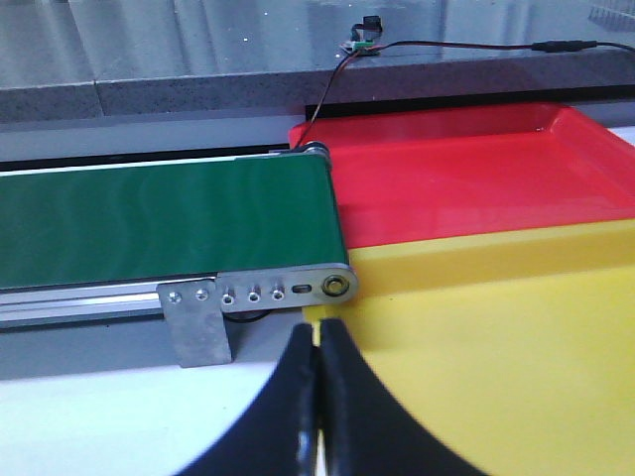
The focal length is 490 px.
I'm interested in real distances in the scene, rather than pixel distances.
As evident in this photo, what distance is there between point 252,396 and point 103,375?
98 millimetres

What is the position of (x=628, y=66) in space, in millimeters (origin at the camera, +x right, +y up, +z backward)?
(343, 175, -538)

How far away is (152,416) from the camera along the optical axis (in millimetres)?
285

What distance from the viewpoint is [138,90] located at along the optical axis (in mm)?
524

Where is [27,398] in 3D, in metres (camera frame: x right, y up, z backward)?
(-0.175, -0.104, -0.300)

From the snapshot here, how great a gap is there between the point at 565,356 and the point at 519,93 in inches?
14.50

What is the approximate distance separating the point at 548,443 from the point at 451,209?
9.27 inches

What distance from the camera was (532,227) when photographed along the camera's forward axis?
0.37m

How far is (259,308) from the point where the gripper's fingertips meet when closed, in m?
0.17

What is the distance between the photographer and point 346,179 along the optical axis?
1.683 feet

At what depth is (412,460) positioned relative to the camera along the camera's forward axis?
0.205 feet

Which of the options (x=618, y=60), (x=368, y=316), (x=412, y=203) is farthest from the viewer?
(x=618, y=60)

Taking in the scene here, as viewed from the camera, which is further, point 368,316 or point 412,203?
point 412,203

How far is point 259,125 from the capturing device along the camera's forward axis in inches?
22.50

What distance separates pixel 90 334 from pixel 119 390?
0.200ft

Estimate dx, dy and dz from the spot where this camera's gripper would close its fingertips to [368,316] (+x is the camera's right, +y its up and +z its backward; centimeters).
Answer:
(3.5, -3.1, -22.4)

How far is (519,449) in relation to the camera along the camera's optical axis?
0.25m

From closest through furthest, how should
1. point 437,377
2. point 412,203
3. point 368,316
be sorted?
point 437,377, point 368,316, point 412,203

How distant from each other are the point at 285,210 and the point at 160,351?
0.412 feet

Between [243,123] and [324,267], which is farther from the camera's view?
[243,123]

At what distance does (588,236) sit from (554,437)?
162 millimetres

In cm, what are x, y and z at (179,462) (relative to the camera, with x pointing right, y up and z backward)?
(-7.1, -12.5, -26.0)

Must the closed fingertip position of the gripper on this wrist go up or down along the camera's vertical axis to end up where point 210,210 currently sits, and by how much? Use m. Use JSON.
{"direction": "up", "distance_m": 0.043}

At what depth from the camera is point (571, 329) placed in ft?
1.05

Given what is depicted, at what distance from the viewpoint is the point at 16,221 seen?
1.105 feet

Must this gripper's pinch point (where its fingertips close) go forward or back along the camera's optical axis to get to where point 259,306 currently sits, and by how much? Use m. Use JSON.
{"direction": "forward", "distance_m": 0.170}
